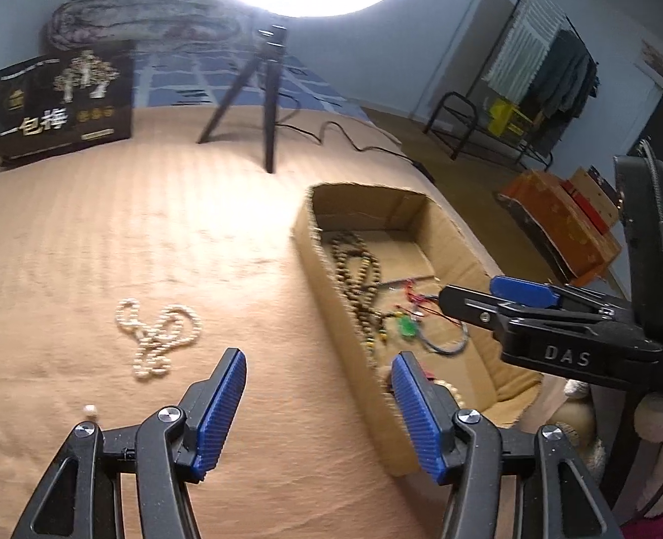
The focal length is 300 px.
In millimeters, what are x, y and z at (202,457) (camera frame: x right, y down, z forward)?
(-34, 49, 63)

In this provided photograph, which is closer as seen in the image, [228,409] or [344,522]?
[228,409]

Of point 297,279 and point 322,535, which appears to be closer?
point 322,535

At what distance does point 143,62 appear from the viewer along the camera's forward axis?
60.4 centimetres

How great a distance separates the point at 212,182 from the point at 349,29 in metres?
1.631

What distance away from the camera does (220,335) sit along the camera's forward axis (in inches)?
8.73

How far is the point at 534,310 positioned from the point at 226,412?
0.448 feet

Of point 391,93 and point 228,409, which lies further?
point 391,93

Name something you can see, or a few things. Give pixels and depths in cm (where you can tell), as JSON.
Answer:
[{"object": "single loose pearl", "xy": [90, 410], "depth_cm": 14.2}, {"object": "cardboard box", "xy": [365, 203], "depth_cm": 32.8}, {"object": "tan bedcover", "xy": [69, 243], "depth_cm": 21.4}, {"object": "pearl necklace", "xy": [158, 332]}]

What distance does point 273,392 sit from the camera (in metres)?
0.208

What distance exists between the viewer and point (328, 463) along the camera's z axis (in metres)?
0.186

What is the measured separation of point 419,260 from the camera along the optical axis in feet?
1.156

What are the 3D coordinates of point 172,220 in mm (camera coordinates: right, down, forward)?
(-162, -51, 278)

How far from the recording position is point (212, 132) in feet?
1.286

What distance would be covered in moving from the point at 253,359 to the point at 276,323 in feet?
0.127

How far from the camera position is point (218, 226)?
11.57 inches

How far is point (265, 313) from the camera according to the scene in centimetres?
24.9
